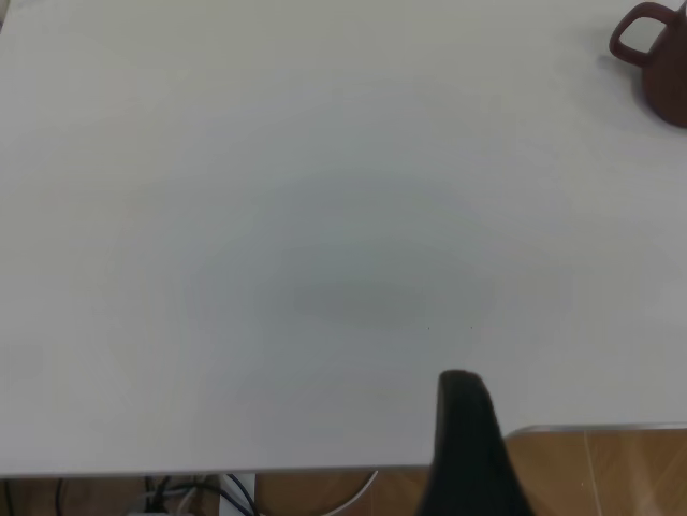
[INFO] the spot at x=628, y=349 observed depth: 48.8 cm
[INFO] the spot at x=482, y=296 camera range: 50.5 cm
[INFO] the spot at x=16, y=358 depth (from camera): 48.3 cm
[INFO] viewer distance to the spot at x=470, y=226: 53.1 cm
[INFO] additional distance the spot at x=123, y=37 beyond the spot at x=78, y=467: 16.1 cm
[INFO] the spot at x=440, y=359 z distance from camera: 48.4 cm
